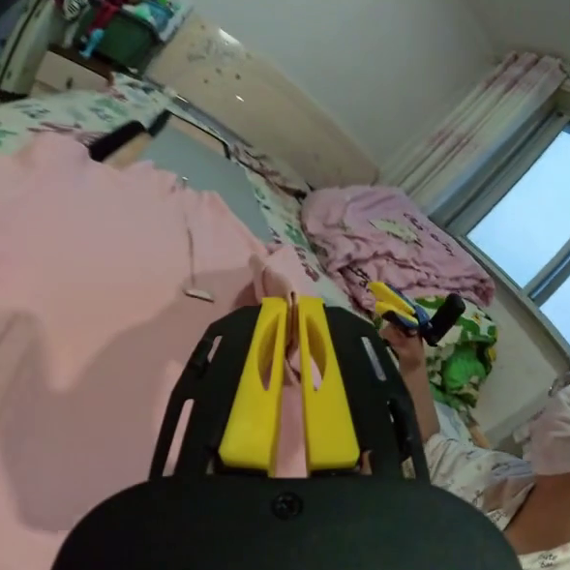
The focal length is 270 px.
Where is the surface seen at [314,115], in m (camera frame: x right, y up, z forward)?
(0.251, 1.514, 2.159)

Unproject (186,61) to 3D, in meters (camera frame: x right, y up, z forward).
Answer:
(-0.793, 1.770, 1.648)

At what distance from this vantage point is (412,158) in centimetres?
221.8

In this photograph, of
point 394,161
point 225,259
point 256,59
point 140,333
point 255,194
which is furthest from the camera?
point 394,161

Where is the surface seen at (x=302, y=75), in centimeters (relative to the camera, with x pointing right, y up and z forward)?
(13.7, 180.8, 193.9)

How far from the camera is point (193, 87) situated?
1783mm

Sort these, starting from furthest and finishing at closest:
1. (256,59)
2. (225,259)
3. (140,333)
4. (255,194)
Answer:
(256,59), (255,194), (225,259), (140,333)

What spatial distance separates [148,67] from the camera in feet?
5.195

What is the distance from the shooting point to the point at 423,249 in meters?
1.224

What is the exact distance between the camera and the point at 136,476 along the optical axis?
7.91 inches

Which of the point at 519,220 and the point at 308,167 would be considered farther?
the point at 308,167

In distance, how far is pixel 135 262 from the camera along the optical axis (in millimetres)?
403

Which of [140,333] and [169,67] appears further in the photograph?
[169,67]

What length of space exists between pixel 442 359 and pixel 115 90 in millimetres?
2112

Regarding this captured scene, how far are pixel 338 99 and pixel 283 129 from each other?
597mm

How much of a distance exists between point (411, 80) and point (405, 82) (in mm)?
81

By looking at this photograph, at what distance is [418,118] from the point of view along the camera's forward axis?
2.316 meters

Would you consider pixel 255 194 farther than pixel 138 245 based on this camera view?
Yes

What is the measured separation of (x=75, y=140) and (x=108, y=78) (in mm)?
1251

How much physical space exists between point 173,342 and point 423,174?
2.364 meters

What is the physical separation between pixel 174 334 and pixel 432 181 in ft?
7.390

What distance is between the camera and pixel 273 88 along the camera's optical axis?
6.406ft

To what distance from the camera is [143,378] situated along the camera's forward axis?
283mm
